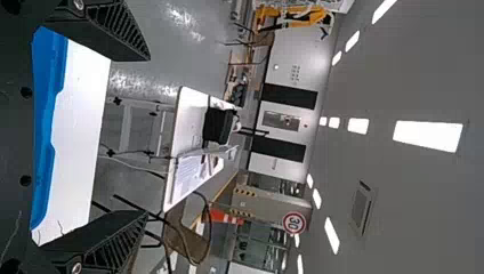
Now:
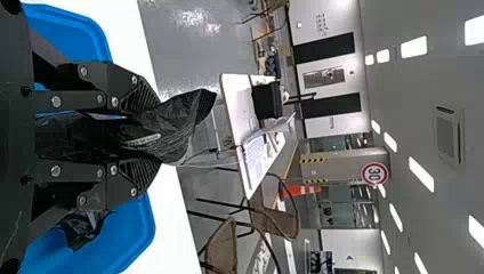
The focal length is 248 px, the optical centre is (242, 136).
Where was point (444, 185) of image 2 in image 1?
[346, 250]
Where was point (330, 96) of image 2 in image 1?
[280, 139]
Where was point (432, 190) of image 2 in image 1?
[335, 251]
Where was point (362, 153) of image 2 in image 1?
[290, 201]
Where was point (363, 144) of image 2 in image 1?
[295, 193]
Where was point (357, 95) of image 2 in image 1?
[304, 147]
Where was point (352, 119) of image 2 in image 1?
[292, 167]
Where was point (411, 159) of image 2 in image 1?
[328, 219]
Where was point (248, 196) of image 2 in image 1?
[165, 209]
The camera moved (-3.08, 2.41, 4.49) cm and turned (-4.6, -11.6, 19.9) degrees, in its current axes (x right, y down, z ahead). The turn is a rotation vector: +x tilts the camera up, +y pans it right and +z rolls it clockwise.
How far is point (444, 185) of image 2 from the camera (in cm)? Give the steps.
Same point in image 1: (346, 250)
Lens distortion: small
With the camera's turn undone = (346, 250) rotated by (4.6, 11.6, -19.9) degrees = (441, 185)
Disparity in x = 441 − 444 = -3 px, too small to triangulate
Depth ≈ 386.3 cm
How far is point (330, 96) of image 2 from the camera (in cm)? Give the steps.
Same point in image 1: (280, 139)
Lens distortion: small
With the camera's turn undone = (280, 139) rotated by (4.6, 11.6, -19.9) degrees = (328, 96)
Disparity in x = 328 − 330 = -2 px, too small to triangulate
Depth ≈ 973.5 cm
